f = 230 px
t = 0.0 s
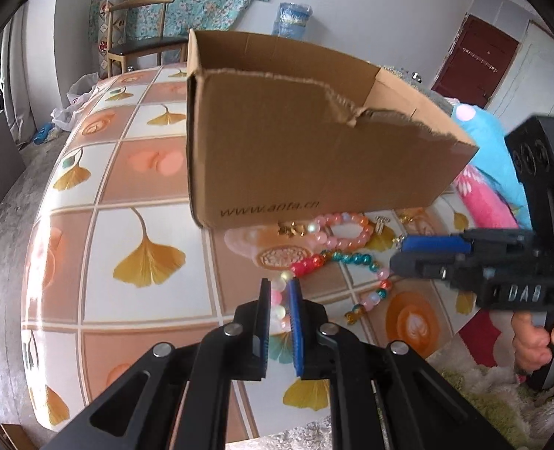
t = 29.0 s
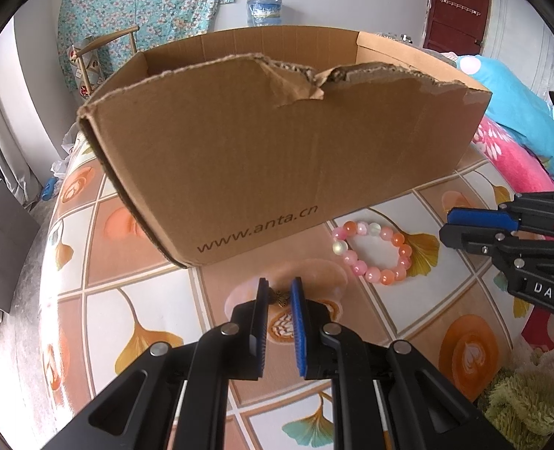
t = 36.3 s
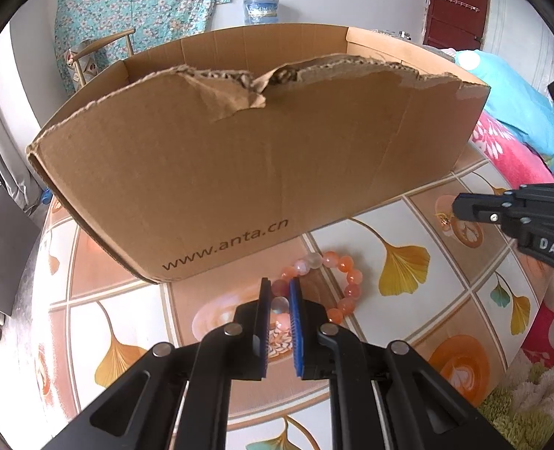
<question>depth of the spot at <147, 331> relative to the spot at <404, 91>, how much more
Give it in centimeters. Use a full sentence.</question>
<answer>Measured from the camera, the spot at <147, 331> sits behind the spot at <404, 91> by 3.0 centimetres.</answer>
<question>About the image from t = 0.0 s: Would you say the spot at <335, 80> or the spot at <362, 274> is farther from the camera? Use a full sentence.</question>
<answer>Looking at the spot at <335, 80> and the spot at <362, 274>, the one further back is the spot at <335, 80>.</answer>
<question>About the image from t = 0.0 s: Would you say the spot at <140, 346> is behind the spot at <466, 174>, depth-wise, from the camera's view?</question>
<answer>No</answer>
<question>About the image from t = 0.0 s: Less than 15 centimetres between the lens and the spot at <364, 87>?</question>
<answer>No</answer>
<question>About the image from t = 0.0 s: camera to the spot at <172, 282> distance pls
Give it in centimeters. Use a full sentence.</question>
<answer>The distance between the lens and the spot at <172, 282> is 13.9 centimetres.</answer>
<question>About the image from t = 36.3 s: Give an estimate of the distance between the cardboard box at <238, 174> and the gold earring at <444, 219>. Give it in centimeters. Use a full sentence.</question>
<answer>The vector from the cardboard box at <238, 174> to the gold earring at <444, 219> has a length of 17.2 centimetres.</answer>
